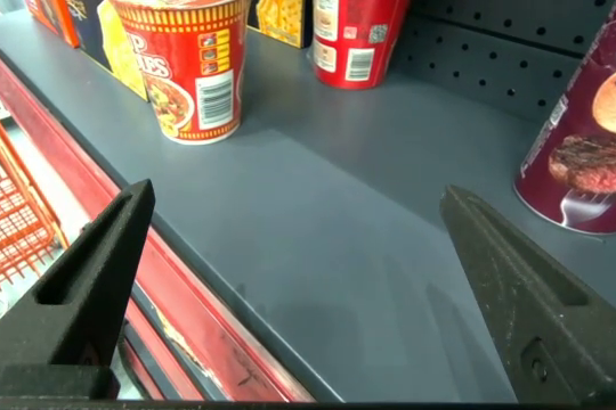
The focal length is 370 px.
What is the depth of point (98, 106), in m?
0.310
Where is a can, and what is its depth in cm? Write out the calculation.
Location: (357, 24)
Edges: (314, 44), (395, 44)
Size in the image = 395 − 314 = 81 px
Actual size ≈ 6.7 cm
Distance = focal length × actual size ÷ size in the image = 370 × 6.7 ÷ 81 = 30.6 cm
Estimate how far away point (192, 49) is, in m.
0.216
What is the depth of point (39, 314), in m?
0.070
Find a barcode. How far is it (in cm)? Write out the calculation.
Location: (215, 91)
Edges: (197, 101), (231, 99)
Size in the image = √((231 − 197)² + (101 − 99)²) = 34 px
Actual size ≈ 2.3 cm
Distance = focal length × actual size ÷ size in the image = 370 × 2.3 ÷ 34 = 25.0 cm
